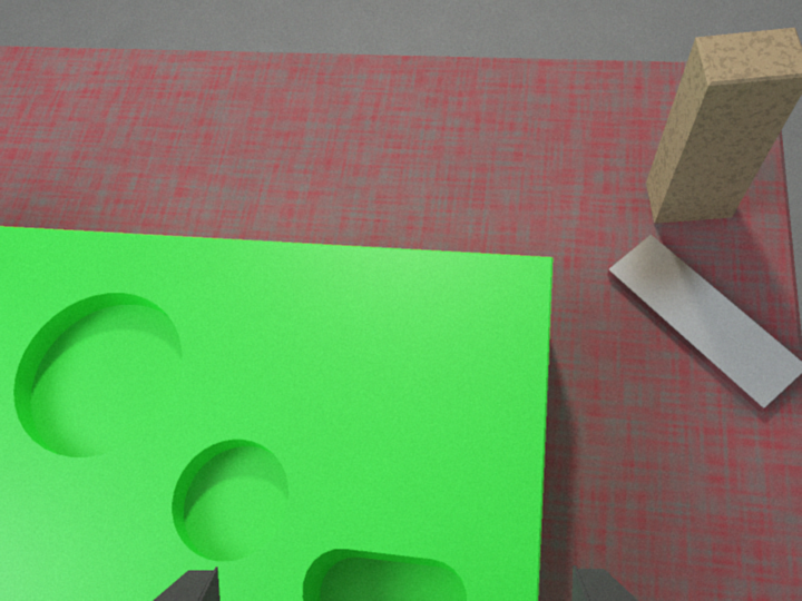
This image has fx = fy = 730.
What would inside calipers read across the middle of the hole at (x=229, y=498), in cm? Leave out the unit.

3.4

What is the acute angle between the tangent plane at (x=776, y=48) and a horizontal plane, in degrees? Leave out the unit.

0

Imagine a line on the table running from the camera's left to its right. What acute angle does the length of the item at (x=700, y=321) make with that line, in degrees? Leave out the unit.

51

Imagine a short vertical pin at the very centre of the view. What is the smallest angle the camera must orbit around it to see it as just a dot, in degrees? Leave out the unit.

26

